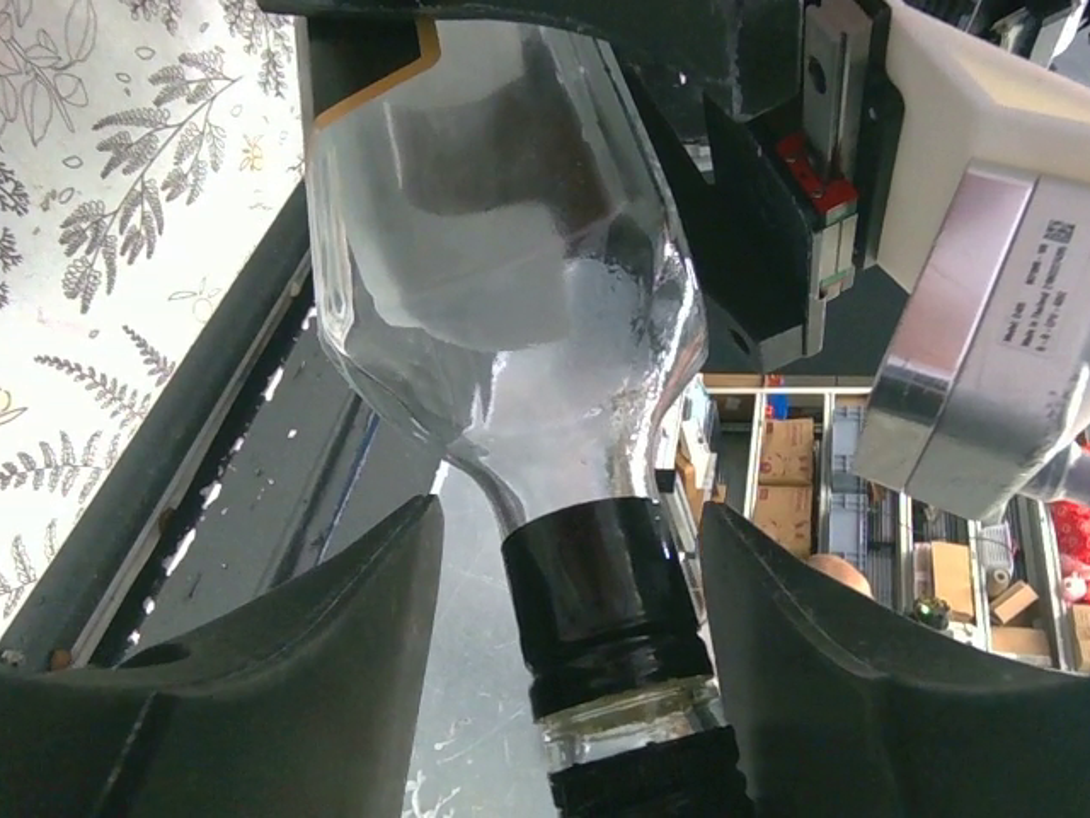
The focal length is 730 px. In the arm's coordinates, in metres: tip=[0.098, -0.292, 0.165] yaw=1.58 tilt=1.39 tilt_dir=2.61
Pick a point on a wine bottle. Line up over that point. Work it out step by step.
Wine bottle: at (523, 307)
Spot straight below the gripper: (47, 506)
Offset right in the image ~ -0.037 m (measured parallel to the ground, though from here the point appears right of the landing spot)
Offset up in the image ~ 0.032 m
Image right, in the arm's axes = (cos(yaw), sin(yaw)) = (cos(1.58), sin(1.58)) = (-0.009, 1.000)
Image up, in the arm's axes = (-sin(yaw), cos(yaw)) = (-1.000, -0.009)
Move = offset right * image right + offset up * image up = -0.037 * (-0.009, 1.000) + 0.032 * (-1.000, -0.009) = (-0.032, -0.037) m
Goal = tip + move = (0.098, -0.292) + (-0.032, -0.037) = (0.066, -0.329) m
Distance to move = sqrt((-0.032)**2 + (-0.037)**2) = 0.049 m
Lined up before moving (within 0.02 m)? 0.049 >= 0.02, so no
